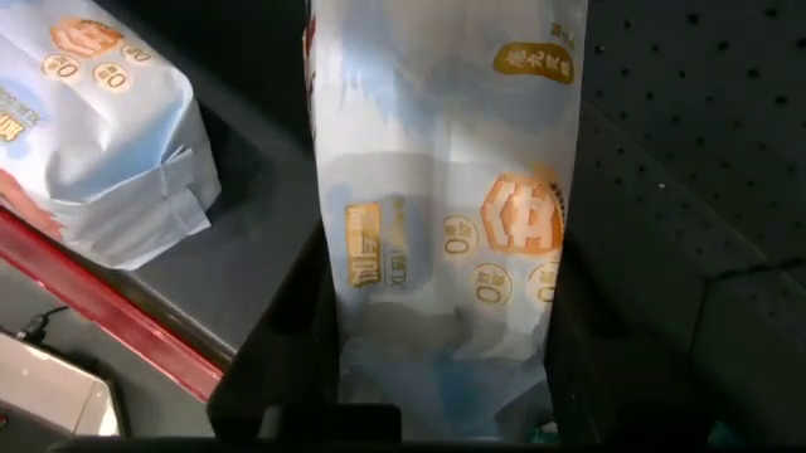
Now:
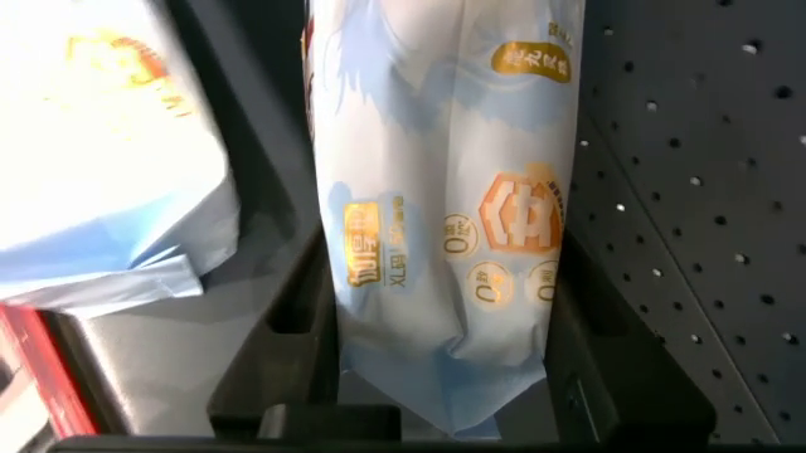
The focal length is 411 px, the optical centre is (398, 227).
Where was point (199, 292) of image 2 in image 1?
[208, 225]
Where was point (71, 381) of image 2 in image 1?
[146, 314]
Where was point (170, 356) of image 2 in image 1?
[208, 275]
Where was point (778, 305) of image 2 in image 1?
[634, 71]
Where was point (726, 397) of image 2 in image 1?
[632, 162]
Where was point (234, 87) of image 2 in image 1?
hidden
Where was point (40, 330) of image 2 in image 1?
[105, 288]
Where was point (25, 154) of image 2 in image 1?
[63, 110]
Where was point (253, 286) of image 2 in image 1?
[246, 208]
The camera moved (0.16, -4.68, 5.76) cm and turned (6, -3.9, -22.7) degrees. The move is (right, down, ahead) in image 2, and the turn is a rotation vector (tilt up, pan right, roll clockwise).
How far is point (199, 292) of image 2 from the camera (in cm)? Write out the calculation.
Same point in image 1: (208, 225)
Lens distortion: small
With the camera's turn undone = (208, 225) rotated by (-6, 3.9, 22.7) degrees = (248, 201)
Disparity in y = 201 - 292 = -91 px
Pixels from centre = 201 - 227 = -26 px
Depth = (focal length * move down - pixels from centre * move ahead) / disparity = (411 * (-4.68) - (-26) * 5.76) / (-91) = (-1923.48 - (-149.76)) / (-91) = -1773.72 / (-91) = 19.5 cm
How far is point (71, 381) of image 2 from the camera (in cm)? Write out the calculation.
Same point in image 1: (146, 314)
Lens distortion: small
With the camera's turn undone = (146, 314) rotated by (-6, 3.9, 22.7) degrees = (157, 257)
Disparity in y = 257 - 381 = -124 px
Pixels from centre = 257 - 227 = 30 px
Depth = (focal length * move down - pixels from centre * move ahead) / disparity = (411 * (-4.68) - 30 * 5.76) / (-124) = (-1923.48 - 172.8) / (-124) = -2096.28 / (-124) = 16.9 cm
